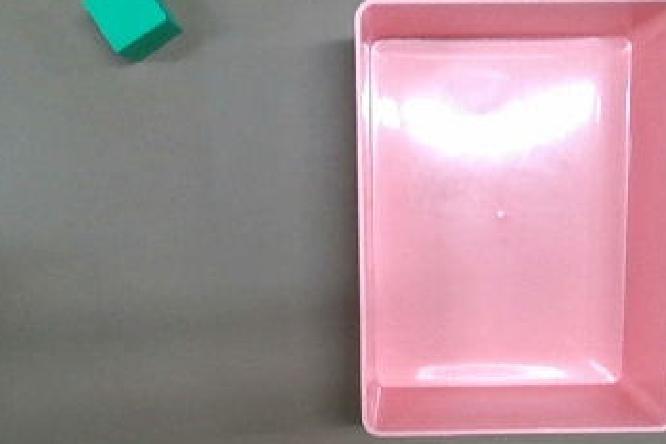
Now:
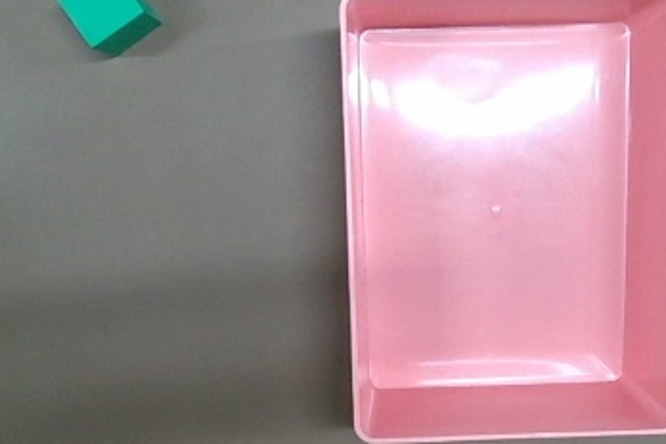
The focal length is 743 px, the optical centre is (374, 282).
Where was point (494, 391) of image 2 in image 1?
[497, 390]
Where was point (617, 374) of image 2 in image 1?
[616, 375]
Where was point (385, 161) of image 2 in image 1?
[395, 166]
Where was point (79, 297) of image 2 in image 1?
[96, 293]
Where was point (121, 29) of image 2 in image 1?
[145, 36]
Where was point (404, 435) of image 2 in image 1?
[411, 429]
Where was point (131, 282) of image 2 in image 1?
[147, 279]
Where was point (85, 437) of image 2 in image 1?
[98, 430]
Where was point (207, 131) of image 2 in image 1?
[224, 134]
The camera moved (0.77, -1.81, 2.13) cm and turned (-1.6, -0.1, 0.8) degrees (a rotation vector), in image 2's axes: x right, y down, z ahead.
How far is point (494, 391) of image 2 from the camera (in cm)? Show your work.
Match in image 1: (497, 390)
Lens distortion: small
With the camera's turn undone = (497, 390) rotated by (1.6, 0.1, -0.8) degrees = (499, 367)
Disparity in y = 367 - 391 = -24 px
Pixels from centre = 367 - 282 = 85 px
Depth = (focal length * move down - pixels from centre * move ahead) / disparity = (743 * (-1.81) - 85 * 2.13) / (-24) = (-1344.83 - 181.05) / (-24) = -1525.88 / (-24) = 63.6 cm
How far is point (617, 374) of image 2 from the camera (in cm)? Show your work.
Match in image 1: (616, 375)
Lens distortion: small
With the camera's turn undone = (616, 375) rotated by (1.6, 0.1, -0.8) degrees = (618, 351)
Disparity in y = 351 - 374 = -23 px
Pixels from centre = 351 - 282 = 69 px
Depth = (focal length * move down - pixels from centre * move ahead) / disparity = (743 * (-1.81) - 69 * 2.13) / (-23) = (-1344.83 - 146.97) / (-23) = -1491.8 / (-23) = 64.9 cm
